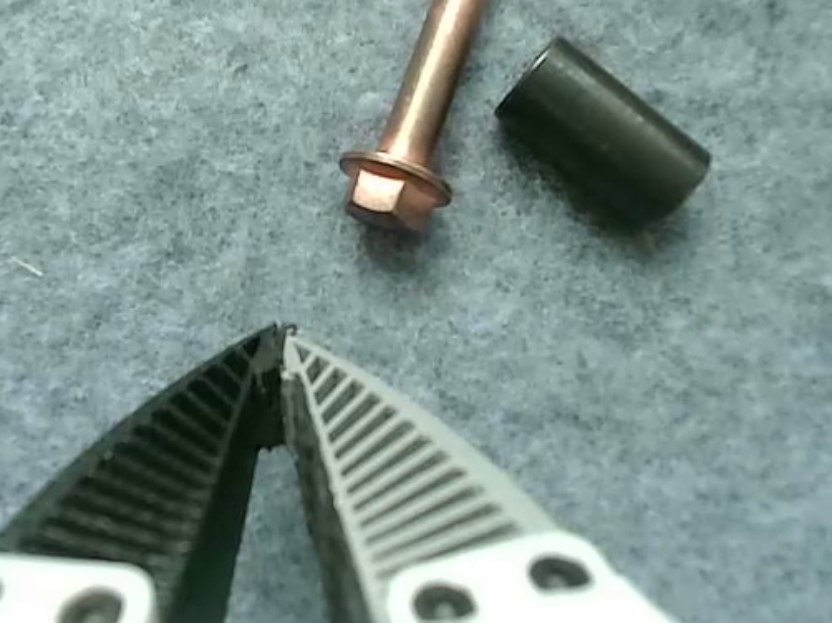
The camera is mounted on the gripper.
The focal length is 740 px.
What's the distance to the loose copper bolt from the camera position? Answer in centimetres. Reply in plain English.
The distance from the camera to the loose copper bolt is 13.4 cm.
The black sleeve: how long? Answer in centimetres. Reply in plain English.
The longest side of the black sleeve is approximately 3.4 cm.
